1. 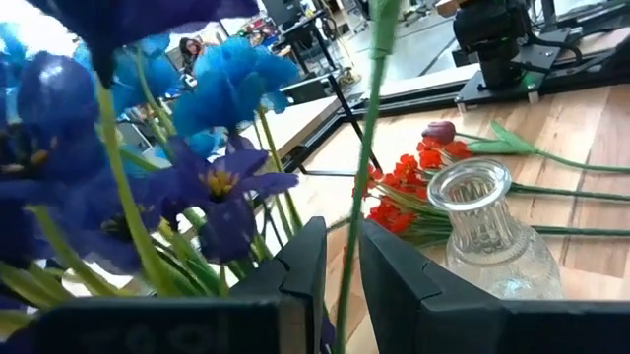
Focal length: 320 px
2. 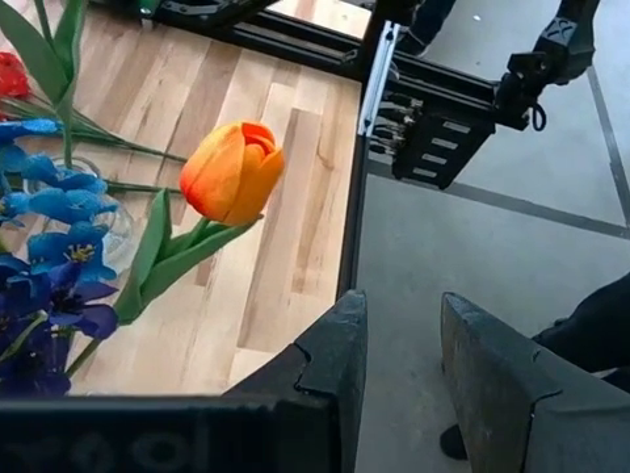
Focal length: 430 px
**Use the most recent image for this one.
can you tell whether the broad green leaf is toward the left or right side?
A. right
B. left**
B

